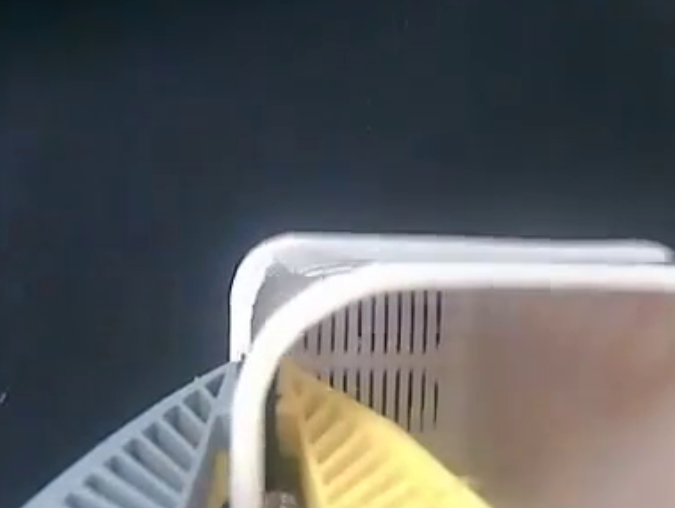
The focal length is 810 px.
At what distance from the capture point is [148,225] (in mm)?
232

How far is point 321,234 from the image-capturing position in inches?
9.34

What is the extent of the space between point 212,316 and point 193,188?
0.038 m

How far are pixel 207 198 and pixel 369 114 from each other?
54mm

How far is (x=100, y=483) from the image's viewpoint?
10.1cm

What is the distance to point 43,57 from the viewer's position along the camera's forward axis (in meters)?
0.234

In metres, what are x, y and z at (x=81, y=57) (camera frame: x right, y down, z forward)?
(-0.074, -0.056, 0.235)

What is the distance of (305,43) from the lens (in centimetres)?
24.2

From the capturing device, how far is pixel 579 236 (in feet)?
0.811

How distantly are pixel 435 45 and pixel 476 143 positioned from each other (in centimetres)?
3.2

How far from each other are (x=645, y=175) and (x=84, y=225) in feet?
0.553

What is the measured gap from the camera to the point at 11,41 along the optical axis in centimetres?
23.3

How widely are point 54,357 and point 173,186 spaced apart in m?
0.058

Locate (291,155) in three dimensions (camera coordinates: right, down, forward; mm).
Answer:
(-14, -29, 239)

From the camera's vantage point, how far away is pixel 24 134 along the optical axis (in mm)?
231

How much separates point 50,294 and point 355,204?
9.0 cm

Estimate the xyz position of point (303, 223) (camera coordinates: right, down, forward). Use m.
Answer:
(-0.010, -0.009, 0.237)

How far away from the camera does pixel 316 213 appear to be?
238 millimetres
